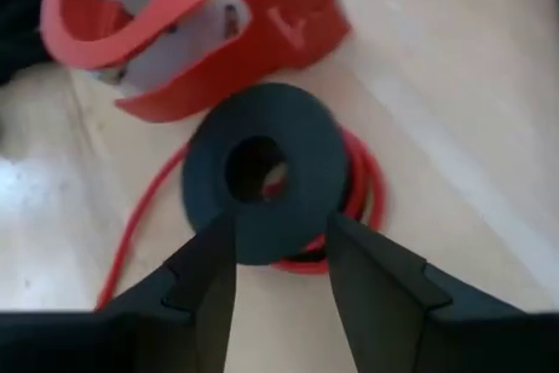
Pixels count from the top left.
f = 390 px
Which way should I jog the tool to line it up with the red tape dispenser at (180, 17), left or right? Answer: left
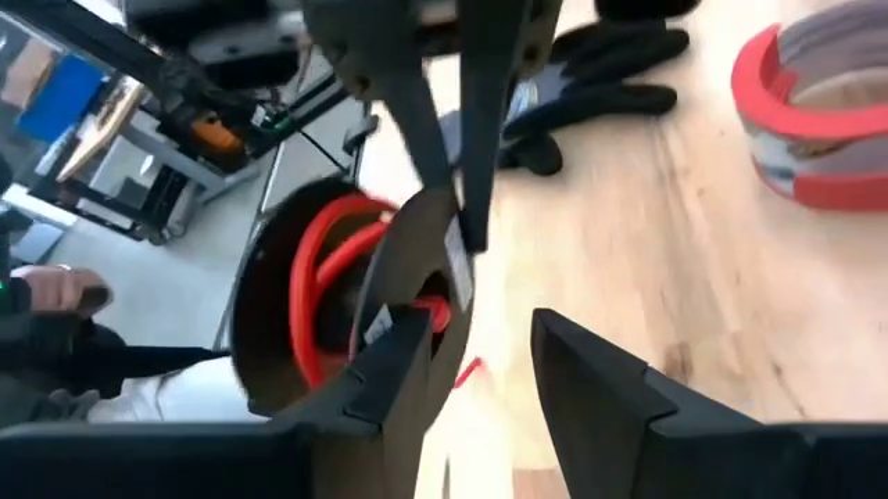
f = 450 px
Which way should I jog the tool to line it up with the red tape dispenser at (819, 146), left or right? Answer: right
